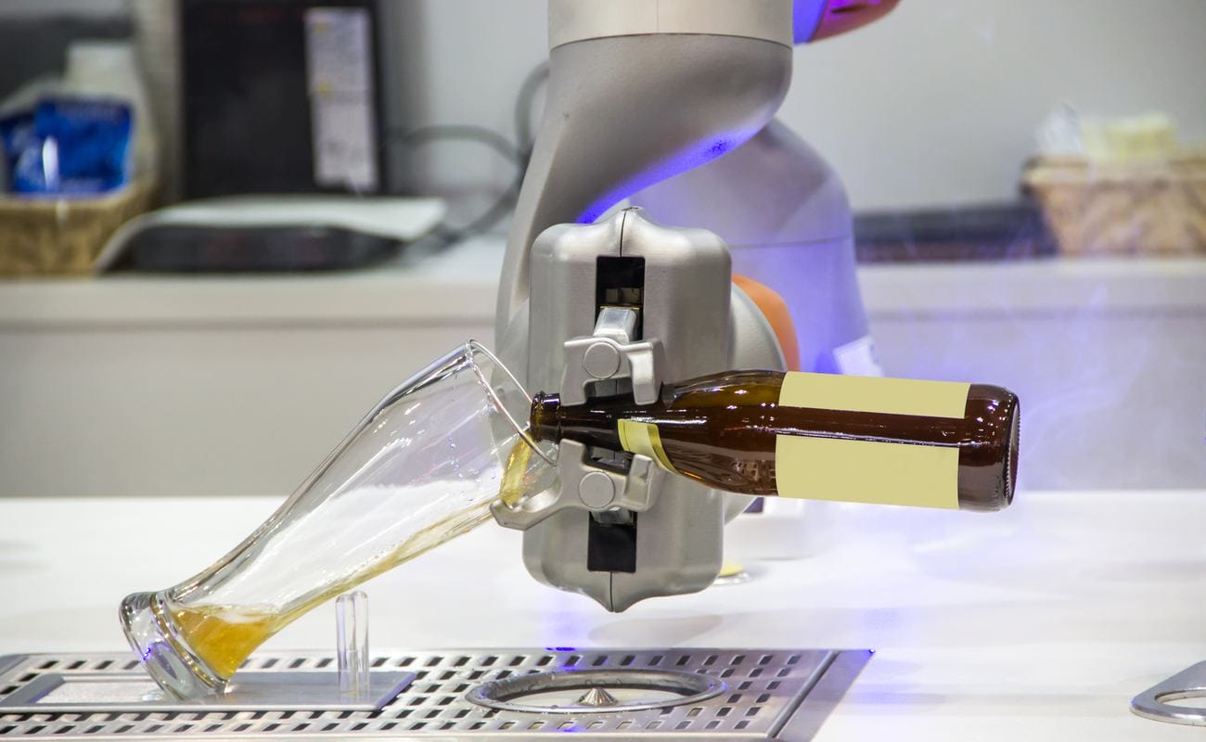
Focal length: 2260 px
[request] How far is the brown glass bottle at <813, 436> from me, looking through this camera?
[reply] approx. 1.14 m
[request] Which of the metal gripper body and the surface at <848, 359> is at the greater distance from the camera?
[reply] the surface at <848, 359>
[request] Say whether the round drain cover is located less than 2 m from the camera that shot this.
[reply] yes
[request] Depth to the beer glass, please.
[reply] approx. 1.22 m
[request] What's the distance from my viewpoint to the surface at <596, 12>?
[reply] approx. 1.33 m
